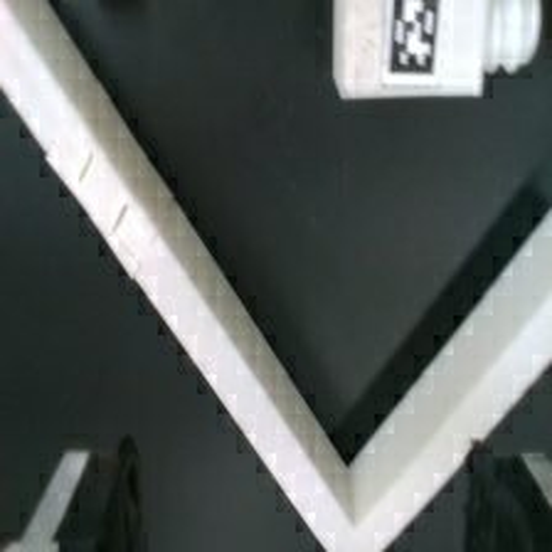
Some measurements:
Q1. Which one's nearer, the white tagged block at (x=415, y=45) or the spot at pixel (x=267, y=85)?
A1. the white tagged block at (x=415, y=45)

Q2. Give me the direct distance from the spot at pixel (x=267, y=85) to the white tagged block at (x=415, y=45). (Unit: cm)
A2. approx. 7.4cm

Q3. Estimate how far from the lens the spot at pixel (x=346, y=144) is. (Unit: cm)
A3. approx. 21.2cm

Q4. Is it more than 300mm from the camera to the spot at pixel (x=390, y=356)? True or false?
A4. false

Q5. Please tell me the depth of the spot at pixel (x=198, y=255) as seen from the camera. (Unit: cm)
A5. approx. 21.6cm

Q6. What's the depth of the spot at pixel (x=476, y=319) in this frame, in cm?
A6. approx. 23.0cm

